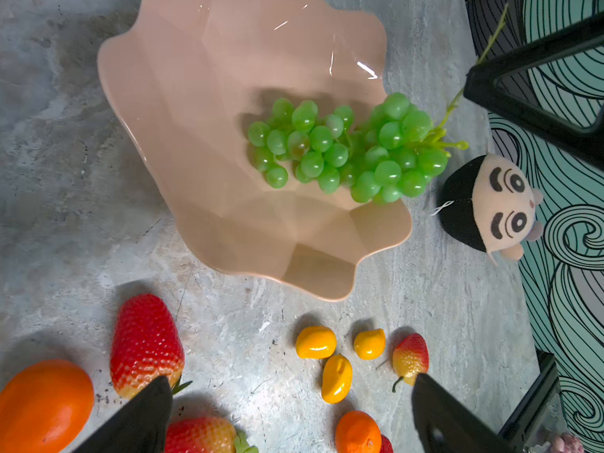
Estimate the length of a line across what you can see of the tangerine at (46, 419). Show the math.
Real size: about 4.2 cm
Edges: (9, 382), (69, 442)
Apparent size = sqrt((69 - 9)^2 + (442 - 382)^2) = 85 px
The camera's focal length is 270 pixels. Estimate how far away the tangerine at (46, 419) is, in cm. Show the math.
Distance = focal length * real size / apparent size = 270 * 4.2 / 85 = 13.3 cm
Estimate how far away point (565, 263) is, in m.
0.499
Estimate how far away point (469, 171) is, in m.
0.338
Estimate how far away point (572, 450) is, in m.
0.453
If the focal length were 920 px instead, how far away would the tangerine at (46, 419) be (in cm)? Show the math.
Distance = focal length * real size / apparent size = 920 * 4.2 / 85 = 45.5 cm
